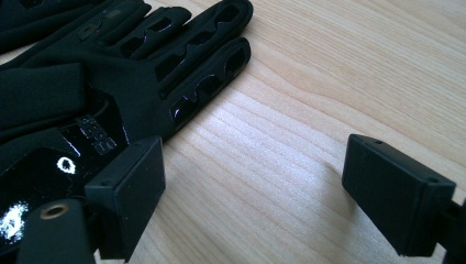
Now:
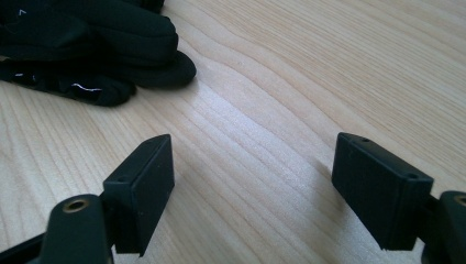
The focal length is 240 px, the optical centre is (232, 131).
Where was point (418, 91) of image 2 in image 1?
[306, 18]
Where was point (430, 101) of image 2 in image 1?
[314, 24]
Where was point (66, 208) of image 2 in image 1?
on the gripper
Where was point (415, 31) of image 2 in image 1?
out of view
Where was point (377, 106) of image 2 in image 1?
[271, 31]
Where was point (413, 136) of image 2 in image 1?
[297, 49]
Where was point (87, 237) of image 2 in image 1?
on the gripper
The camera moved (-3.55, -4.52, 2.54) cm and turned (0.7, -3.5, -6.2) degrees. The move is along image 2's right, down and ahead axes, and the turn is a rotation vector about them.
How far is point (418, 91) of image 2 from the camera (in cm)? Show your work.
In image 1: (306, 18)
Lens distortion: small
With the camera's turn undone = (306, 18) rotated by (-0.7, 3.5, 6.2) degrees = (334, 29)
Shift in x = 334 - 418 = -84 px
Pixels from centre = 334 - 232 = 102 px
Depth = (focal length · move right - pixels from centre · move ahead) / shift = (240 · (-3.55) - 102 · 2.54) / (-84) = (-852 - 259.08) / (-84) = -1111.08 / (-84) = 13.2 cm
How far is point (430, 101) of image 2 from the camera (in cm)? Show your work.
In image 1: (314, 24)
Lens distortion: small
With the camera's turn undone = (314, 24) rotated by (-0.7, 3.5, 6.2) degrees = (342, 35)
Shift in x = 342 - 430 = -88 px
Pixels from centre = 342 - 232 = 110 px
Depth = (focal length · move right - pixels from centre · move ahead) / shift = (240 · (-3.55) - 110 · 2.54) / (-88) = (-852 - 279.4) / (-88) = -1131.4 / (-88) = 12.9 cm
